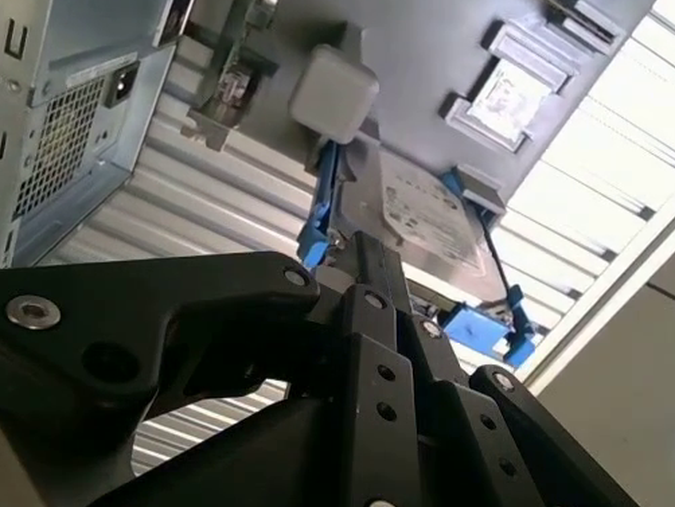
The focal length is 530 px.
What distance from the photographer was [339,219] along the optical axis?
0.235m

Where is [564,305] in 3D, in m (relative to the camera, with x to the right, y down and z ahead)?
(0.181, 0.042, 0.417)

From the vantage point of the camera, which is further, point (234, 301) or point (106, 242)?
point (106, 242)

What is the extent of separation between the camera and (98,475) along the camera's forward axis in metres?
0.067

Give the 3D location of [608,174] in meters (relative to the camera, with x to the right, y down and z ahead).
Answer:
(0.187, -0.055, 0.363)

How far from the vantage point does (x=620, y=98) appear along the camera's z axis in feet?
1.112

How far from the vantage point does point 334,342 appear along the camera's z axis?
0.348ft

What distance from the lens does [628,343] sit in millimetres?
1406

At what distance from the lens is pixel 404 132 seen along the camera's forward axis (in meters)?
0.346

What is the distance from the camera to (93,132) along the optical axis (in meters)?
0.302

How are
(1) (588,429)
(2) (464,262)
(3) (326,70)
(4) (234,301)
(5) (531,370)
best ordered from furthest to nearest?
(1) (588,429) > (5) (531,370) > (2) (464,262) > (3) (326,70) > (4) (234,301)

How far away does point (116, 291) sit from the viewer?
0.272ft

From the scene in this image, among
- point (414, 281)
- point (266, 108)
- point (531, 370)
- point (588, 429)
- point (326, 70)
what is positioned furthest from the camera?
point (588, 429)

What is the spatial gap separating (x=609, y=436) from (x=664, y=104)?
154.4 centimetres

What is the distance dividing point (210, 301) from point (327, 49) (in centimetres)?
14.0

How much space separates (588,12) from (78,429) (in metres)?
0.319

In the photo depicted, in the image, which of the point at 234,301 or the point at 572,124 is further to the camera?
the point at 572,124

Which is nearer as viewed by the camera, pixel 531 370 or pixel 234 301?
pixel 234 301

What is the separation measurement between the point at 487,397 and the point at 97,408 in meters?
0.067

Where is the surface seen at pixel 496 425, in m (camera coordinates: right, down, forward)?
(0.028, 0.030, 0.090)

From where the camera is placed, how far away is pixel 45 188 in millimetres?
270

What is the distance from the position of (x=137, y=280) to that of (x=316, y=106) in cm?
13.5

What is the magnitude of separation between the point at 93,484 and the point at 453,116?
12.09 inches
